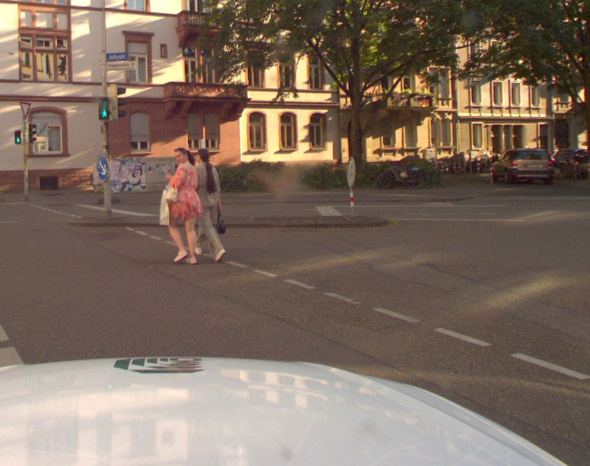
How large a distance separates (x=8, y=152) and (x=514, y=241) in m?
22.6

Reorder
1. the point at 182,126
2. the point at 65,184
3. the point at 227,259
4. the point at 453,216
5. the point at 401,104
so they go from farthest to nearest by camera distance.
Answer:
1. the point at 401,104
2. the point at 182,126
3. the point at 65,184
4. the point at 453,216
5. the point at 227,259

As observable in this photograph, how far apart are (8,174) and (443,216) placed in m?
20.2

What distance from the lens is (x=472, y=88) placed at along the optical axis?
4546 cm

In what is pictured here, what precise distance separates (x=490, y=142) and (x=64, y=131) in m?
34.3

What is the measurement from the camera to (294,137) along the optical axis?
35389mm

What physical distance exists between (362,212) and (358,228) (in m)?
3.35

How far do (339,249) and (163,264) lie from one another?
3010 millimetres

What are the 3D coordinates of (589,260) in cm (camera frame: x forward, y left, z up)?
(912, -396, -29)

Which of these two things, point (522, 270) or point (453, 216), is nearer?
point (522, 270)

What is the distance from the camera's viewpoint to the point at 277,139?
34.4 m

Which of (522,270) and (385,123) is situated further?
(385,123)

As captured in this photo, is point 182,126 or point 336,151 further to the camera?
point 336,151

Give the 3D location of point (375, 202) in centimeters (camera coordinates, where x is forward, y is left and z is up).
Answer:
(1961, -249, 107)

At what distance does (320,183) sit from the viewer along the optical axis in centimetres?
2428

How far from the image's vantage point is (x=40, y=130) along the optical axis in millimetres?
20677

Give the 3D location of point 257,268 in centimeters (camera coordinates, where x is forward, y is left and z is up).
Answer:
(760, 57, -48)

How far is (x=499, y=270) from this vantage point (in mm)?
8152

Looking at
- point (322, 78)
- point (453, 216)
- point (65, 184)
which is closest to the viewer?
point (453, 216)

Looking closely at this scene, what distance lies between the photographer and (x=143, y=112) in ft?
93.3

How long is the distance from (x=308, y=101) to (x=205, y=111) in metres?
7.79

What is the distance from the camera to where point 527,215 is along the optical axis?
1481cm

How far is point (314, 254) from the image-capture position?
884cm
